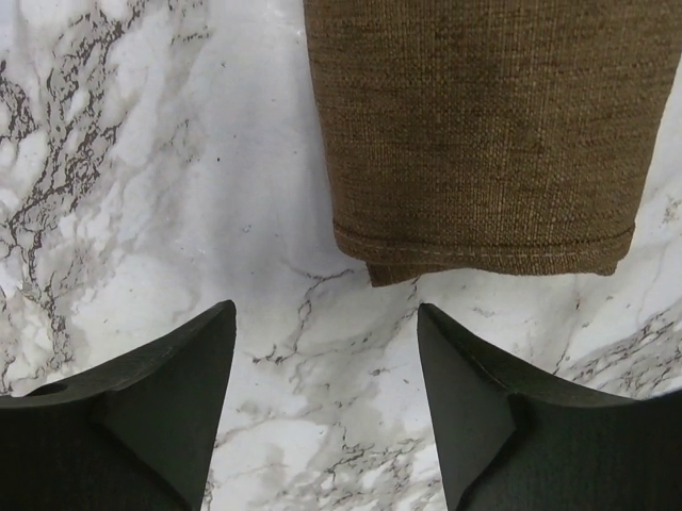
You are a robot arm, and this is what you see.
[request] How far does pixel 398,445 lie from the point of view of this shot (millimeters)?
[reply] around 217 mm
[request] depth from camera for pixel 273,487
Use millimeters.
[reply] around 242 mm
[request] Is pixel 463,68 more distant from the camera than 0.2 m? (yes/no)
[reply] no
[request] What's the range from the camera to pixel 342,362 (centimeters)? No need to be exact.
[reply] around 18 cm
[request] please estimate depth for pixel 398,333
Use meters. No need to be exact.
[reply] around 0.17 m
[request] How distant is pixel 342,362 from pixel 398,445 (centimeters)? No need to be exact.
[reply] around 7 cm
